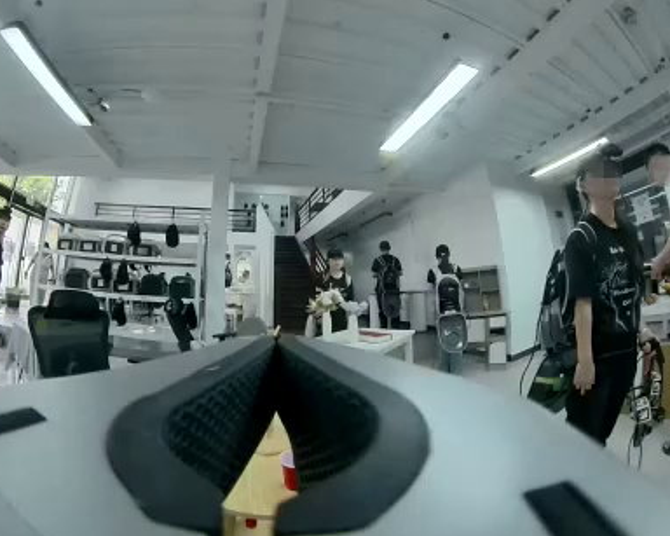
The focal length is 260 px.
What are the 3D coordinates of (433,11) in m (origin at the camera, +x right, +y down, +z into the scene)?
(0.787, -1.670, 1.279)

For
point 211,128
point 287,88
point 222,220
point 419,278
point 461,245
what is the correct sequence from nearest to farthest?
point 287,88, point 211,128, point 222,220, point 461,245, point 419,278

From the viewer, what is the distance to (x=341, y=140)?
298.2 cm

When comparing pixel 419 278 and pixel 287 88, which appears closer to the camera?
pixel 287 88

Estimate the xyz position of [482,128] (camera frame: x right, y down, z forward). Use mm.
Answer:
(1879, -1585, 2836)

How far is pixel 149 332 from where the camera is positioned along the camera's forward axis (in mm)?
2501

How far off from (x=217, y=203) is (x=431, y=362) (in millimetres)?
3743

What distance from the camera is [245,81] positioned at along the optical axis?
1.813 meters

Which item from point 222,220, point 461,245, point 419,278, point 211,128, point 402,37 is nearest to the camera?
point 402,37

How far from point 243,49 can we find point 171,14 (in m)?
0.598

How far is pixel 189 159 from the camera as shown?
3.014 metres

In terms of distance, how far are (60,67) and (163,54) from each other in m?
1.054

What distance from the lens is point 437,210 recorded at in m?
4.538

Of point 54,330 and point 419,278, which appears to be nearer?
point 54,330

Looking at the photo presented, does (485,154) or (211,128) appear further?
(485,154)

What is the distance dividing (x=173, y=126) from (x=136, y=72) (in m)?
0.879

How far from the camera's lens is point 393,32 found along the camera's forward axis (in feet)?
4.803

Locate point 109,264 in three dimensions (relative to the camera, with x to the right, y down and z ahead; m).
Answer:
(-2.343, 0.080, 2.189)

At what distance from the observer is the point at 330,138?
9.622 feet

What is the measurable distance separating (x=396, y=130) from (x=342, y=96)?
61.8 centimetres

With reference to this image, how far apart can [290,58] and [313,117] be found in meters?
0.848

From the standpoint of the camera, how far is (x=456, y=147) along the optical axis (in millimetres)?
3289

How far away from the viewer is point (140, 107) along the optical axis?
185.9cm
